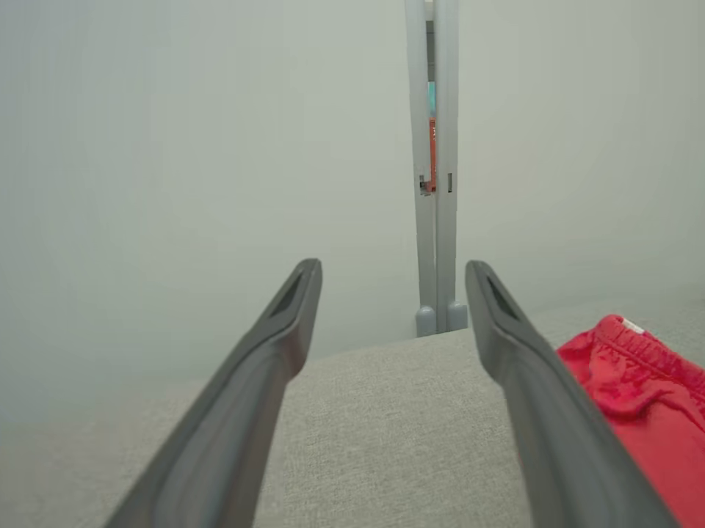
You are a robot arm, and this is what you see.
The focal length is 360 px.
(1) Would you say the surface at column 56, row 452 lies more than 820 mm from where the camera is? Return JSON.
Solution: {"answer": false}
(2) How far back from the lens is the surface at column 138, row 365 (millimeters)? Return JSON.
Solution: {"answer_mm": 688}
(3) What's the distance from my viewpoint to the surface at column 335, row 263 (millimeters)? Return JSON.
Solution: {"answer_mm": 656}
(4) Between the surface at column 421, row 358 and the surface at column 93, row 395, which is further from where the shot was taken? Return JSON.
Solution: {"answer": "surface at column 93, row 395"}
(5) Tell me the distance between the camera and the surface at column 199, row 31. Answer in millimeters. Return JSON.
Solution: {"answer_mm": 505}
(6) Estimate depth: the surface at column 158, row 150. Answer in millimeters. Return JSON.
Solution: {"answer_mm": 557}
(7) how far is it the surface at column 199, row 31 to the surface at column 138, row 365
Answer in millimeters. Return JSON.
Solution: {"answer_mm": 579}
